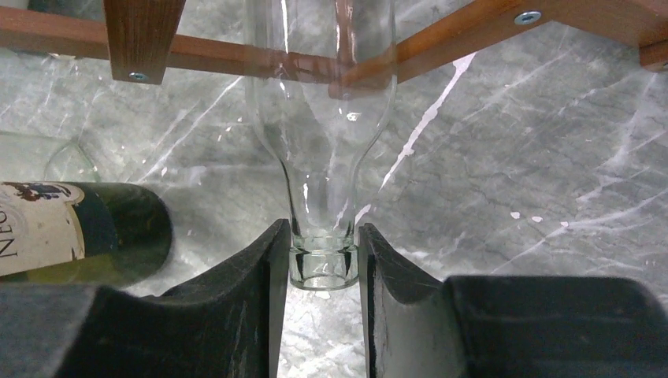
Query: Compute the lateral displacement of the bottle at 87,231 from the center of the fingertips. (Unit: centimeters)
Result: left by 13.2 cm
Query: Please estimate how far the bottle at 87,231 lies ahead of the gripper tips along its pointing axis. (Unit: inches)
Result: 0.7 in
